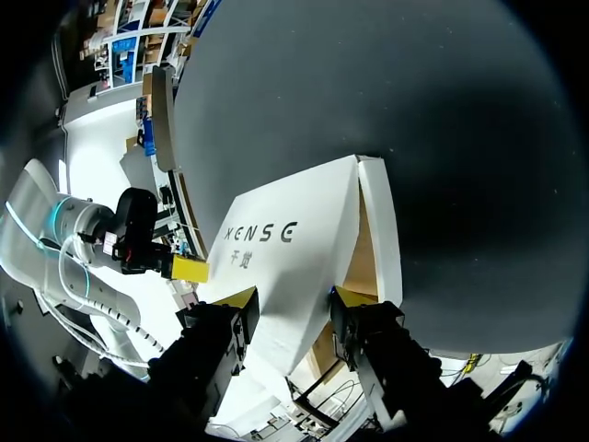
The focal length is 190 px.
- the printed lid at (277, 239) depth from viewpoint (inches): 6.0
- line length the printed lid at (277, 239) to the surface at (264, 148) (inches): 5.9
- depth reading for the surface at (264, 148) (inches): 9.8
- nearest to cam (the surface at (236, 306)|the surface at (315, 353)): surface at (236, 306)
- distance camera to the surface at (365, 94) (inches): 5.1
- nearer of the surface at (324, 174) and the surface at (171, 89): surface at (324, 174)
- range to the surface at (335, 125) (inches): 6.4
